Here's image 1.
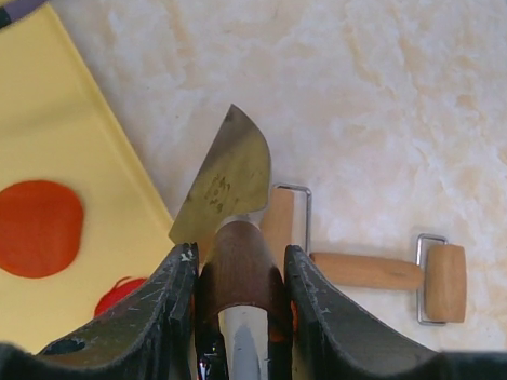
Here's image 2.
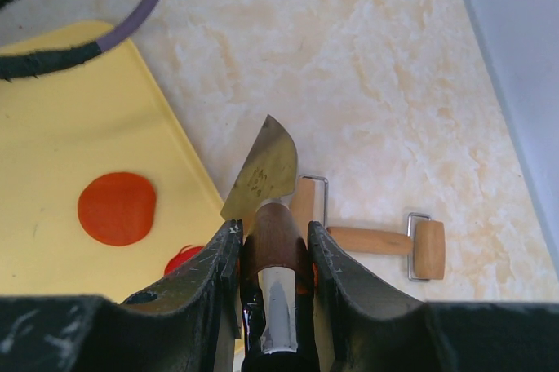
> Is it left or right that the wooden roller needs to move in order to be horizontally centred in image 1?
left
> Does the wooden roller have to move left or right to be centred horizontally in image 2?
left
